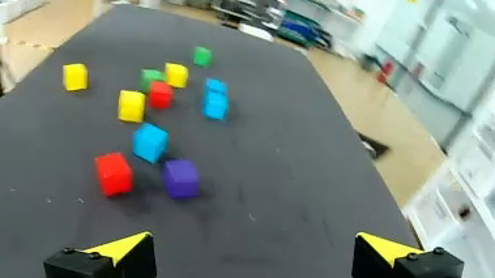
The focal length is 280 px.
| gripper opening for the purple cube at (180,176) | 4 centimeters |
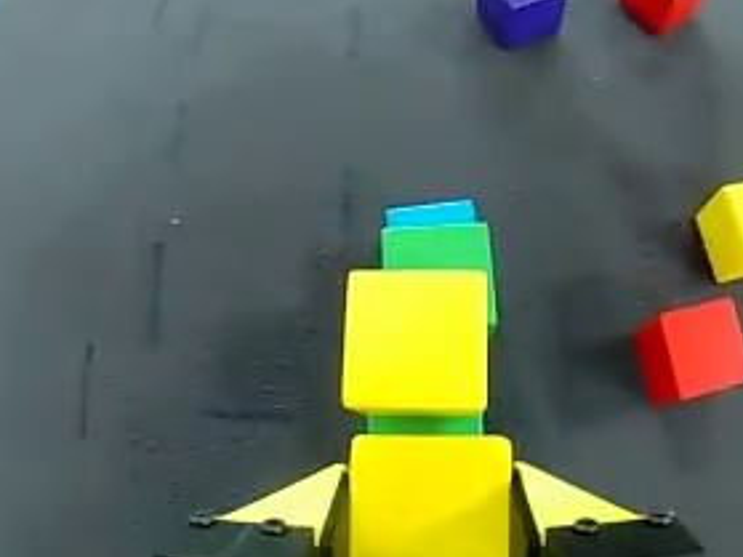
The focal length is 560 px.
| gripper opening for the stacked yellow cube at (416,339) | 3 centimeters |
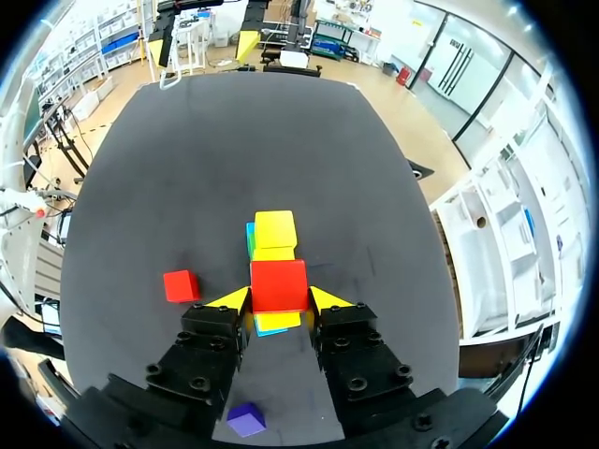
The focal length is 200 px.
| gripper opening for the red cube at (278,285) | 3 centimeters |
